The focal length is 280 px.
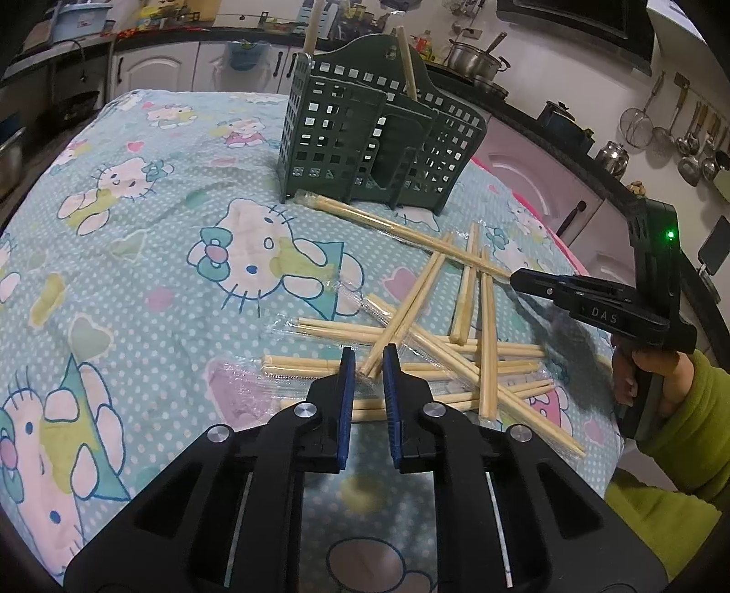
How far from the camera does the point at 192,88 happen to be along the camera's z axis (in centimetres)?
81.5

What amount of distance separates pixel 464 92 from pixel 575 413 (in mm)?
852

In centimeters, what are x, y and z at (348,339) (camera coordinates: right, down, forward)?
(-0.9, 2.6, 14.9)

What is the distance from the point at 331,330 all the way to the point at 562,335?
0.742 ft

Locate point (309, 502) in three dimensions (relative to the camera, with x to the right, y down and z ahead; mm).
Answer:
(-22, 85, 88)

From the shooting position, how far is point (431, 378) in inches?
5.80

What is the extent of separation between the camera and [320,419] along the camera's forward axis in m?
0.076

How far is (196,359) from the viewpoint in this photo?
0.112 m

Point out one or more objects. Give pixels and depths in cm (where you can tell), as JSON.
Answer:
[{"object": "green sleeve", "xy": [675, 411]}, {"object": "cartoon-cat tablecloth", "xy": [137, 274], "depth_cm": 12.5}, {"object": "dark green slotted utensil holder", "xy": [379, 151], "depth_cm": 23.1}]

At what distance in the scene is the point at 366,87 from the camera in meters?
0.166

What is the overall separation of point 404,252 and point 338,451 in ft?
0.569

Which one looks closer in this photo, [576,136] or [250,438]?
[250,438]

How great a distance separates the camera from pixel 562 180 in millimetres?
477

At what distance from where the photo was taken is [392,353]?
115mm

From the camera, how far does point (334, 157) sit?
209mm

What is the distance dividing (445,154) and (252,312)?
21.7 centimetres

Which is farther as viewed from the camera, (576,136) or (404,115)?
(576,136)

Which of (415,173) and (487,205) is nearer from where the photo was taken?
(415,173)
